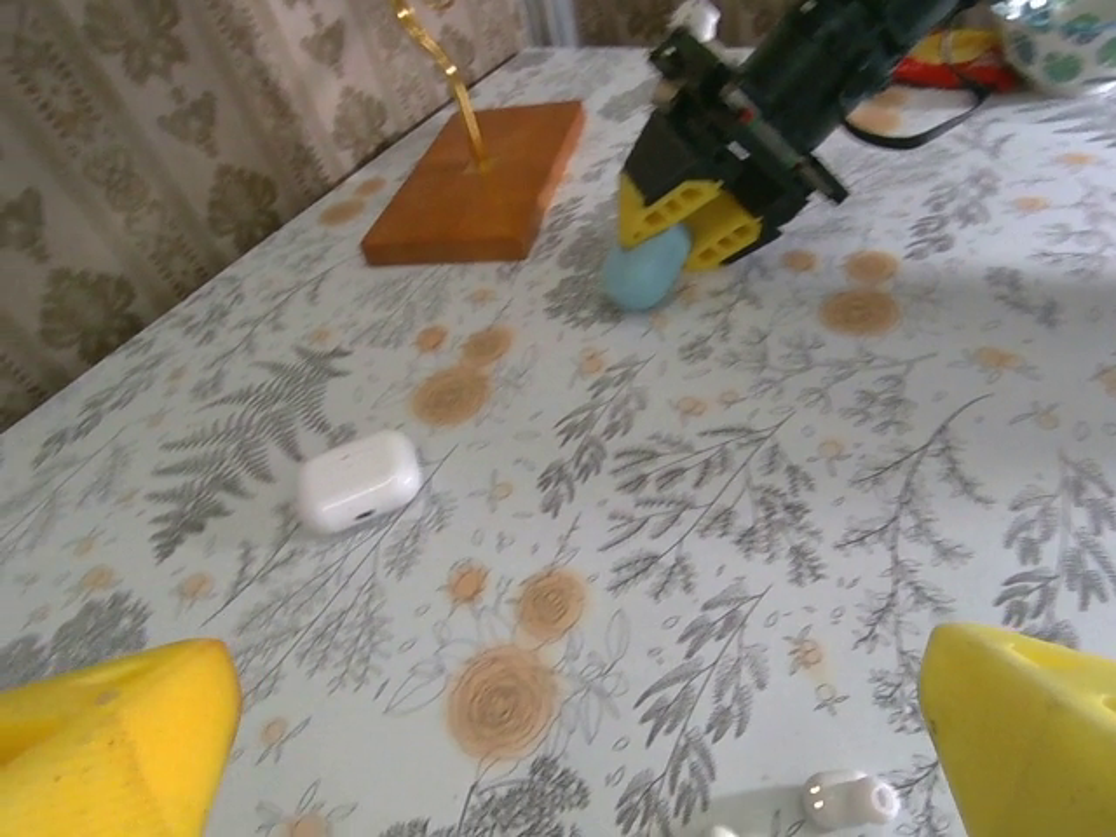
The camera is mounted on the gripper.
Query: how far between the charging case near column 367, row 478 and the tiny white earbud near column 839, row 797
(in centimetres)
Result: about 22.2cm
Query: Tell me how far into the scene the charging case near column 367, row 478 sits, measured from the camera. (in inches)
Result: about 12.3in
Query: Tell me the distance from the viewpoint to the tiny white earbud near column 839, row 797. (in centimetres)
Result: about 19.8cm
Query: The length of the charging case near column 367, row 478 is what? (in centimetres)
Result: about 5.8cm
